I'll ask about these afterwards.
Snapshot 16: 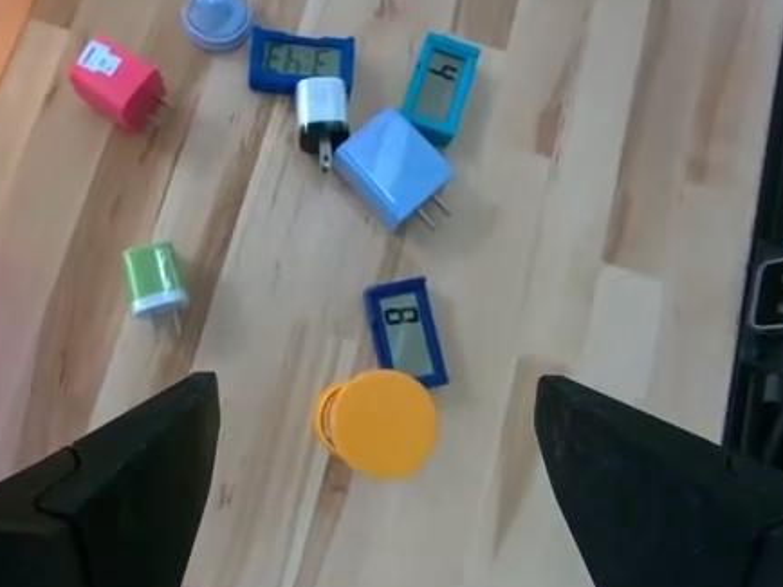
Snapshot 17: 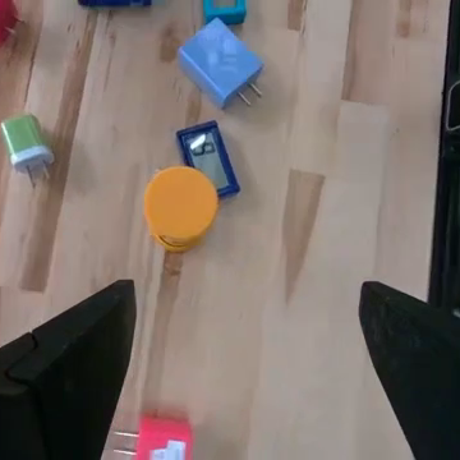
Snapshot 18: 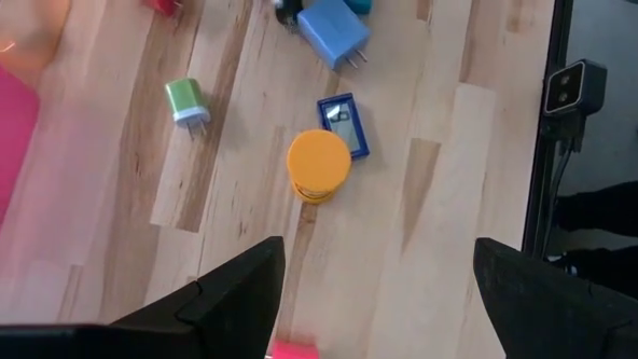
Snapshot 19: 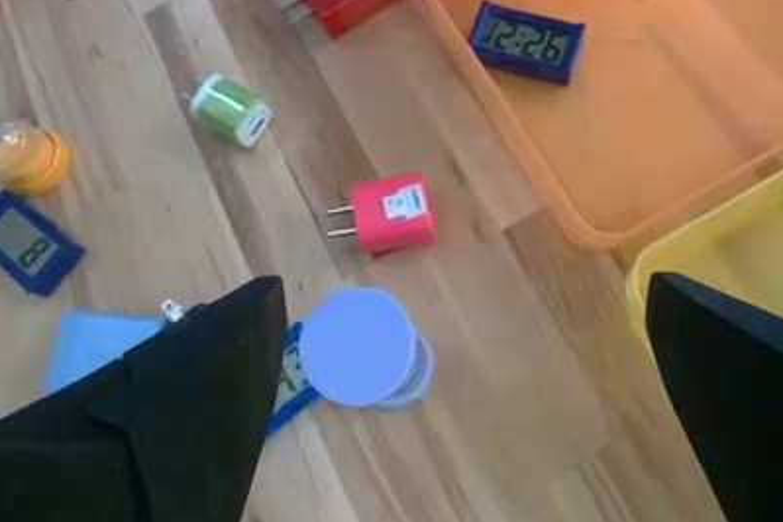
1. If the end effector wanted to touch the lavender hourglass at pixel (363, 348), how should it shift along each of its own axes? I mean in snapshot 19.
Left: 3.1 centimeters, then down: 8.2 centimeters, then forward: 10.4 centimeters
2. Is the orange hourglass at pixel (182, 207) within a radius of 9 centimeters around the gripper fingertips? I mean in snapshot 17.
No
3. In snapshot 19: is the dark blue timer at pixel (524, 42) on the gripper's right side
Yes
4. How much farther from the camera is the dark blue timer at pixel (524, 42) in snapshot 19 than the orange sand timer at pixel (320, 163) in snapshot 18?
12.8 centimeters
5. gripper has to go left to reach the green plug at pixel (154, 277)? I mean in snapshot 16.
Yes
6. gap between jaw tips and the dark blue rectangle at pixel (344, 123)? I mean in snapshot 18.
24.1 centimeters
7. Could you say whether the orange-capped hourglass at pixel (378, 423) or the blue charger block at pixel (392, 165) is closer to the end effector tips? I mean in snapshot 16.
The orange-capped hourglass
